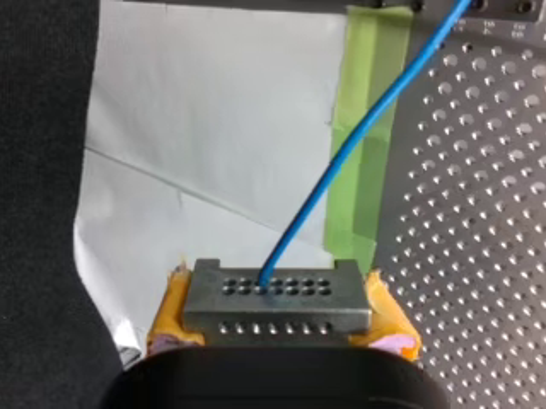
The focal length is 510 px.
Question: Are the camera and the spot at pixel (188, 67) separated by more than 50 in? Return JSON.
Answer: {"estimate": false}

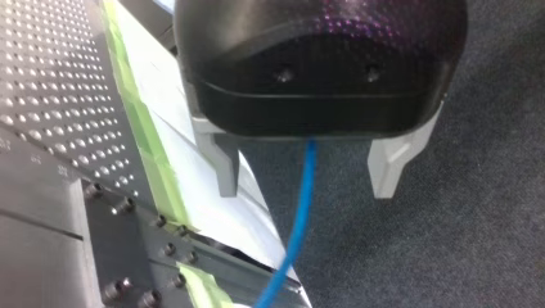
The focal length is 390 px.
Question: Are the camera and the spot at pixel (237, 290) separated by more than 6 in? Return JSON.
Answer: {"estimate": true}

